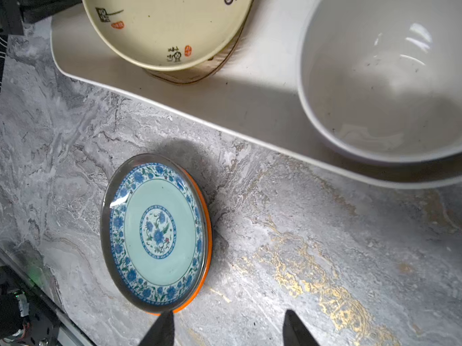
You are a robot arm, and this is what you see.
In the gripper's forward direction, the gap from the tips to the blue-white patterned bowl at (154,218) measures 152 mm.
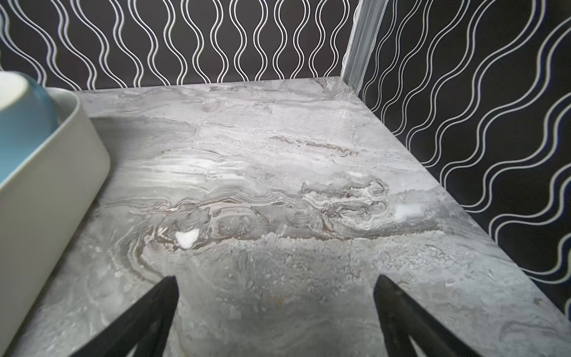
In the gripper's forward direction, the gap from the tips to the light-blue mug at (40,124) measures 89 mm.
